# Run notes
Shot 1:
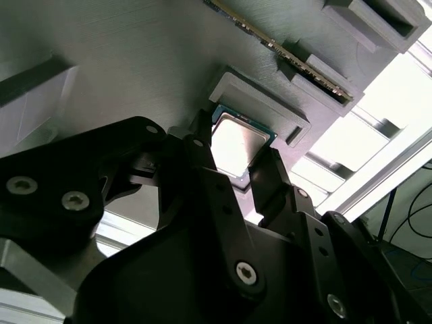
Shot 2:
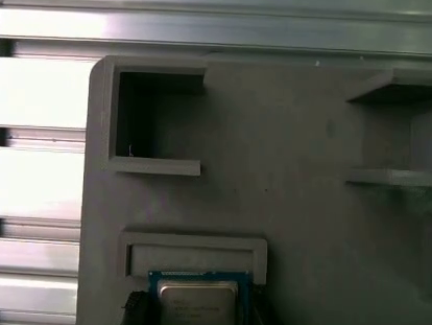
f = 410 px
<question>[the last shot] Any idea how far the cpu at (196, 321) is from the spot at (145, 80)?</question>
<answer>89 mm</answer>
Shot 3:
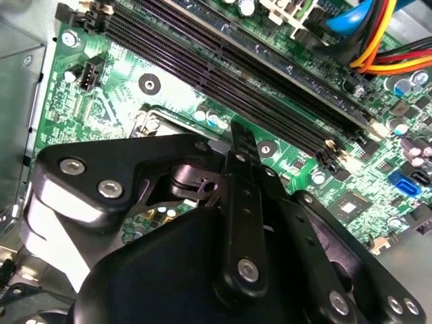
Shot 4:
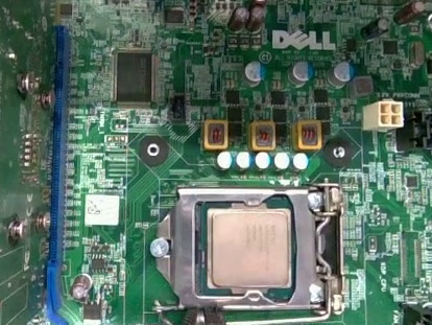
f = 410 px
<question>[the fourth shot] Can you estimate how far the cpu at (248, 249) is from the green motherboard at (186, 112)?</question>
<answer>Approximately 58 mm.</answer>
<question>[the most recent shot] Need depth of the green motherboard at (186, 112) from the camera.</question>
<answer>Its depth is about 164 mm.</answer>
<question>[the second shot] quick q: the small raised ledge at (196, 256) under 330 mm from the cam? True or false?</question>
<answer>True.</answer>
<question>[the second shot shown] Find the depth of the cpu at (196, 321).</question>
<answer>Around 150 mm.</answer>
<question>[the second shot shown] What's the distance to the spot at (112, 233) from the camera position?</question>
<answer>171 mm, roughly.</answer>
